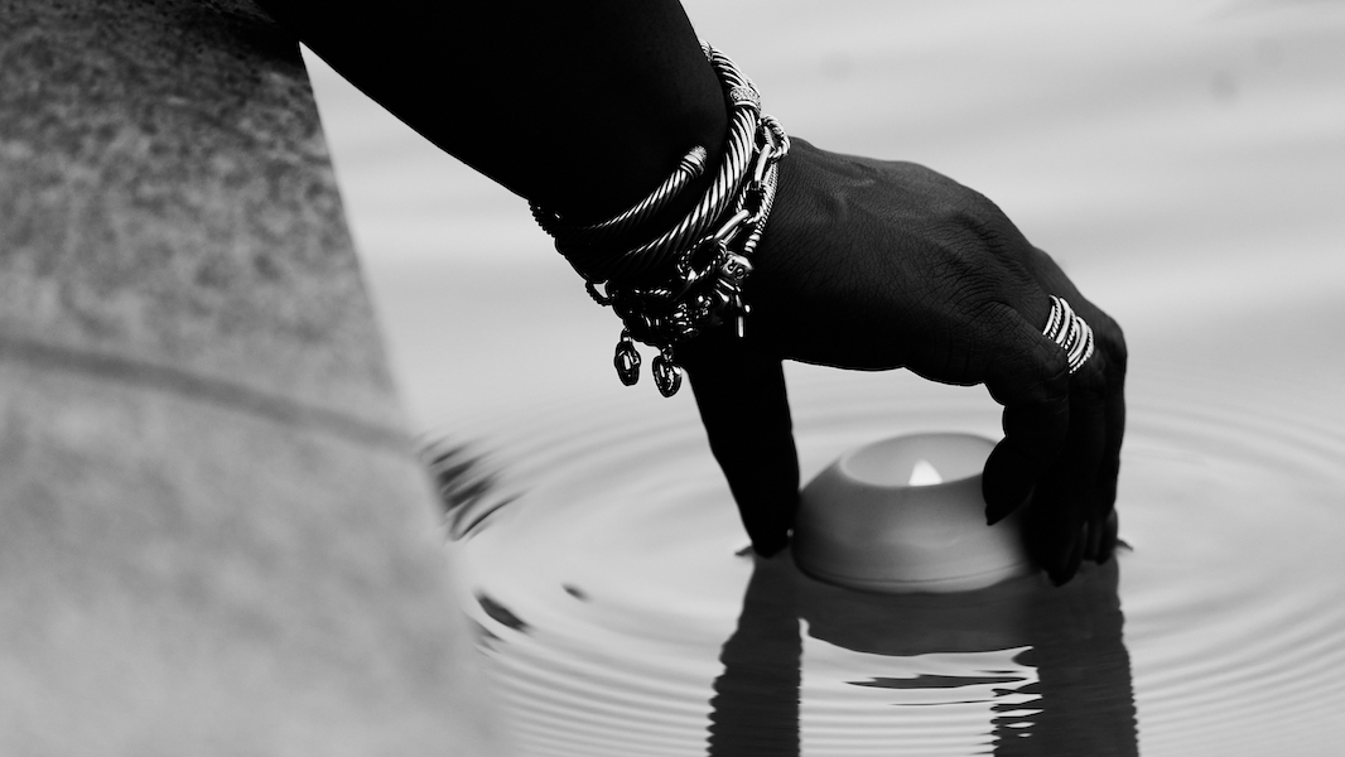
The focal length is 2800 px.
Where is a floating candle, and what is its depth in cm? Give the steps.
Pixel: (906, 520)
Edges: (799, 516), (1011, 521)
Size in pixels = √((1011 - 799)² + (521 - 516)²) = 212 px
Physical size ≈ 6.8 cm
Distance from the camera = focal length · physical size / size in pixels = 2800 · 6.8 / 212 = 89.8 cm
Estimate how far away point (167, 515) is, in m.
0.531
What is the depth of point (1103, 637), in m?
0.856
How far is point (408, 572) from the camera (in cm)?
52.6
